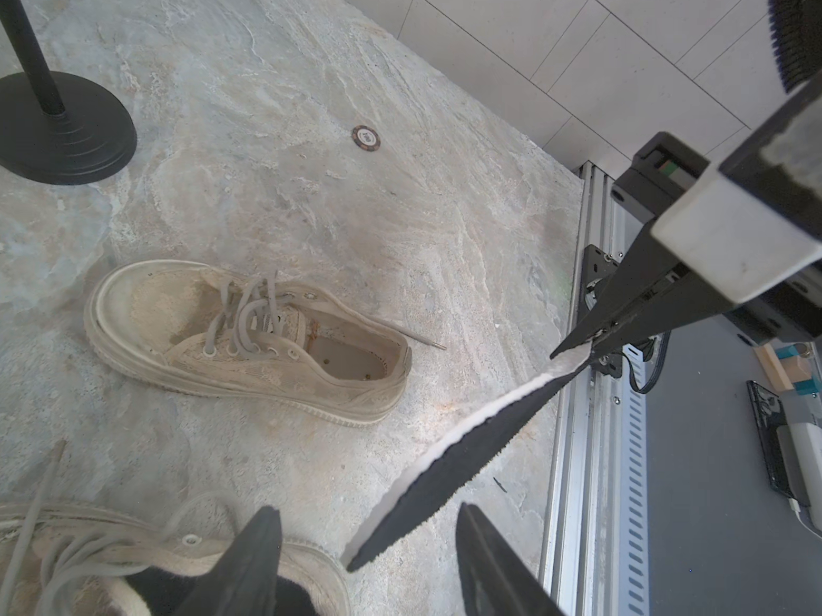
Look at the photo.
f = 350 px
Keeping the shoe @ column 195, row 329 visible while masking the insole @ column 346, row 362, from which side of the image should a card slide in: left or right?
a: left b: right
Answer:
b: right
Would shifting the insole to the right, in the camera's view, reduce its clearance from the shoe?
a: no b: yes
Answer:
a: no
